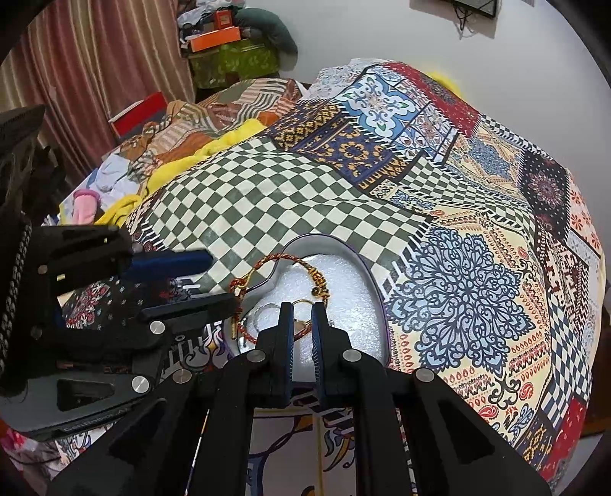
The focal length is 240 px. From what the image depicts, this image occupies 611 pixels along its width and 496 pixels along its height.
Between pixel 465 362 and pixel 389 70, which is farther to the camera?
pixel 389 70

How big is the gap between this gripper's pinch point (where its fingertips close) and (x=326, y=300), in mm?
25

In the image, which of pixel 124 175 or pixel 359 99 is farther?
pixel 124 175

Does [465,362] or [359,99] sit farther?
[359,99]

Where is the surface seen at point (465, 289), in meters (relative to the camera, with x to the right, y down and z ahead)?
(0.130, 0.029, 0.148)

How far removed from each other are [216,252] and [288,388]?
14.8 centimetres

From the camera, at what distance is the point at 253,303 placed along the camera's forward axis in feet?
0.485

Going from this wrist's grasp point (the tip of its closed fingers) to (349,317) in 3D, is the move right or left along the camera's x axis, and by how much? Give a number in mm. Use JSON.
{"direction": "right", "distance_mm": 31}

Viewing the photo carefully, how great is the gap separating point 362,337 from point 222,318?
0.270 feet

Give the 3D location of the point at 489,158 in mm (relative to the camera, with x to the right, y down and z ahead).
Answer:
(395, -193, 337)

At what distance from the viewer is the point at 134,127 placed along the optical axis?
0.756m

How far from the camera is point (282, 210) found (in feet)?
0.683

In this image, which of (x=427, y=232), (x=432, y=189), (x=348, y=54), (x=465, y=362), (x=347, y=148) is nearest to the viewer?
(x=465, y=362)

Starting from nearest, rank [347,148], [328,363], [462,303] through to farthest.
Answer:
[328,363], [462,303], [347,148]

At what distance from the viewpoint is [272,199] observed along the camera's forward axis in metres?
0.218

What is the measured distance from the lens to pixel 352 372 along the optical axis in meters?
0.072

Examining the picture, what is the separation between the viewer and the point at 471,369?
110 millimetres

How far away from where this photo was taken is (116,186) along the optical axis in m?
0.501

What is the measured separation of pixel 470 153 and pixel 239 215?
434mm

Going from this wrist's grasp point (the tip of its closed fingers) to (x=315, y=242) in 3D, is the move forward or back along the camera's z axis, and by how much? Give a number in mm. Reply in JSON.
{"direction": "forward", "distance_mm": 33}

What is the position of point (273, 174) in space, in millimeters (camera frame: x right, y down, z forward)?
(-25, -78, 229)

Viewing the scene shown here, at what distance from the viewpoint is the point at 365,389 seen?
6.1 centimetres

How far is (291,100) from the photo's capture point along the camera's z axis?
2.351 ft

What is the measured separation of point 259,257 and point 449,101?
1.851 feet

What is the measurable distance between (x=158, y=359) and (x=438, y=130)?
0.487 metres

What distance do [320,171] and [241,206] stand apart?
0.097m

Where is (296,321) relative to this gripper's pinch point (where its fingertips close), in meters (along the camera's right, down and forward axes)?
(-0.002, 0.006, 0.012)
